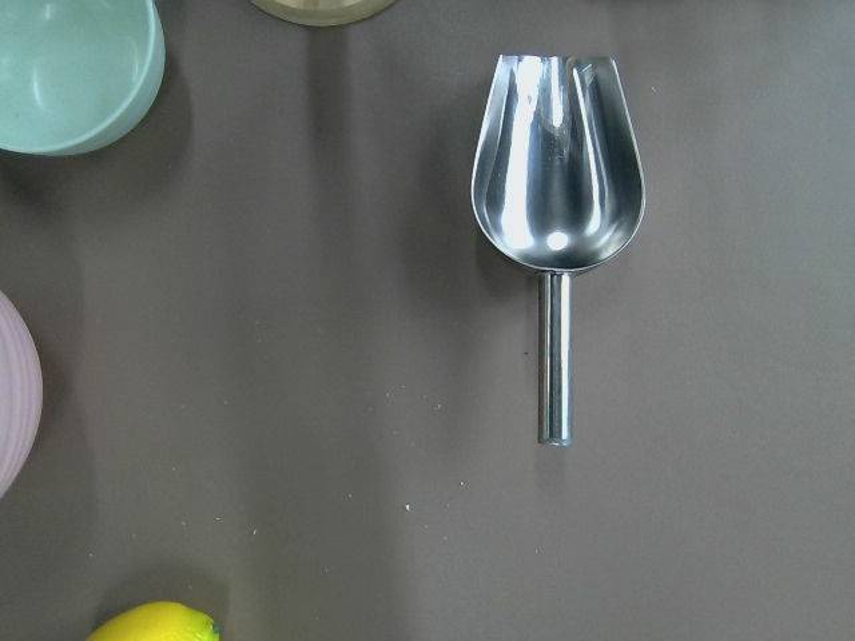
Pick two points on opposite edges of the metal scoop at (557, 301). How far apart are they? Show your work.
Actual span ≈ 23.1 cm
Endpoints: (557, 58), (557, 444)
Span in pixels = 444 - 58 = 386 px
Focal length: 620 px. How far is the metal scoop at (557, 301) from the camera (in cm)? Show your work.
Distance = focal length · actual span / span in pixels = 620 · 23.1 / 386 = 37.1 cm
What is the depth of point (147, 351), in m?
0.394
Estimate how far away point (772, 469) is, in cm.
37.7
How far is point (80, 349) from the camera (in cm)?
39.5
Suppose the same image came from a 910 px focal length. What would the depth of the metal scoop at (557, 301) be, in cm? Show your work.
Distance = focal length · actual span / span in pixels = 910 · 23.1 / 386 = 54.5 cm
